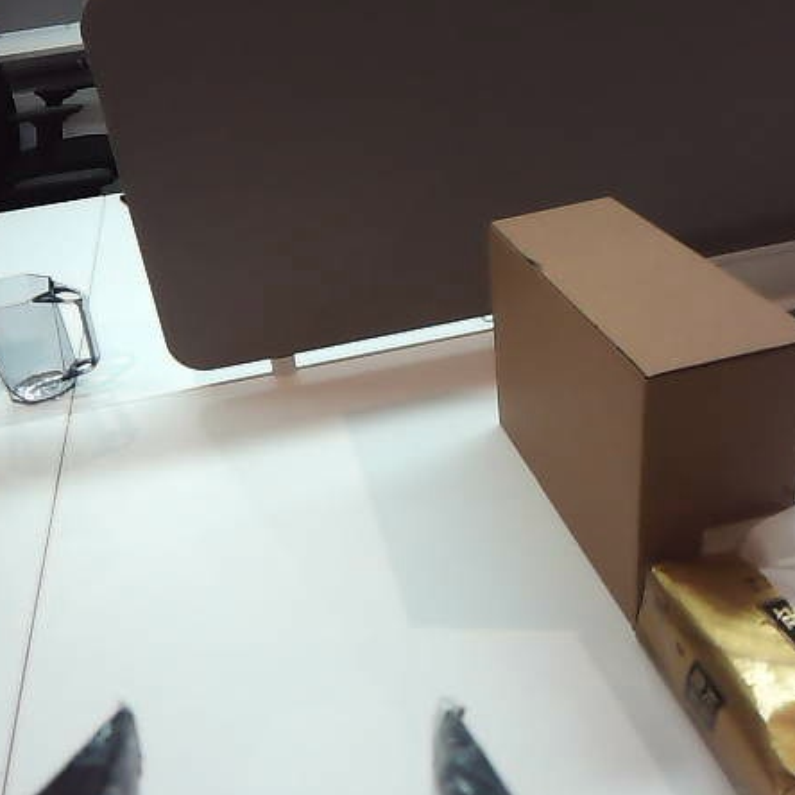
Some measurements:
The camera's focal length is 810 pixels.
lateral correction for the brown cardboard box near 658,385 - Right
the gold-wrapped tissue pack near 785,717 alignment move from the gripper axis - Right 189 mm, then down 205 mm
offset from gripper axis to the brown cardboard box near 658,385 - Right 146 mm, then down 96 mm
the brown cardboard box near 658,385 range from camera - 387 mm
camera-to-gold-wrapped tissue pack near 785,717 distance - 352 mm
